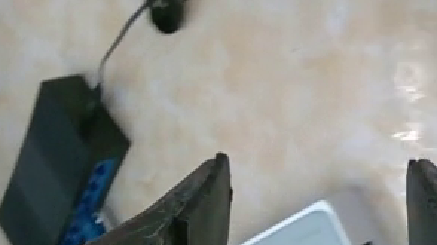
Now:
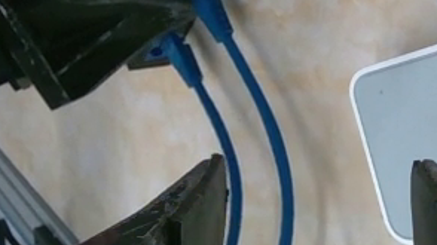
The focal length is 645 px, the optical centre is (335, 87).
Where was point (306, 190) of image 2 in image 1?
out of view
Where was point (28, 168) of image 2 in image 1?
out of view
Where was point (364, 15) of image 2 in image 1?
hidden
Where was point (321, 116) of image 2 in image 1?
out of view
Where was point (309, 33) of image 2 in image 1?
hidden
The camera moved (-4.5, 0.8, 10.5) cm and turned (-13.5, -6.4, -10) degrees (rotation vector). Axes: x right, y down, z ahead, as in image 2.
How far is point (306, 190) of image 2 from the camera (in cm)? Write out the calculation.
Match in image 1: out of view, so can't triangulate
Estimated depth: about 31.7 cm
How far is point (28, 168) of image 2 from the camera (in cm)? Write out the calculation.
Match in image 1: out of view, so can't triangulate
Estimated depth: about 63.6 cm
